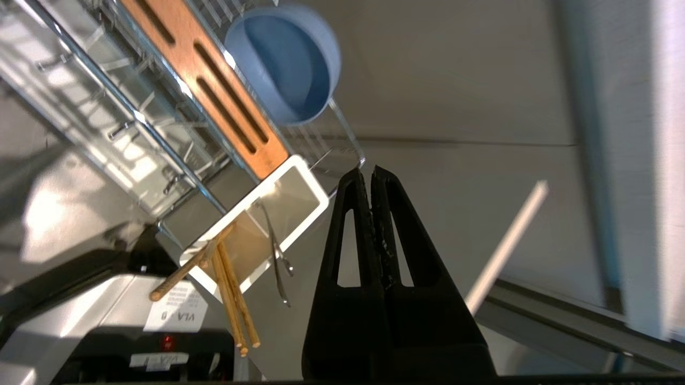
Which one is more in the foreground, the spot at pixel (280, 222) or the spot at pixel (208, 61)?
The spot at pixel (208, 61)
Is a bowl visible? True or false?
True
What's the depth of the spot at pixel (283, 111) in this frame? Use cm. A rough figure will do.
38 cm
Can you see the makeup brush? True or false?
False
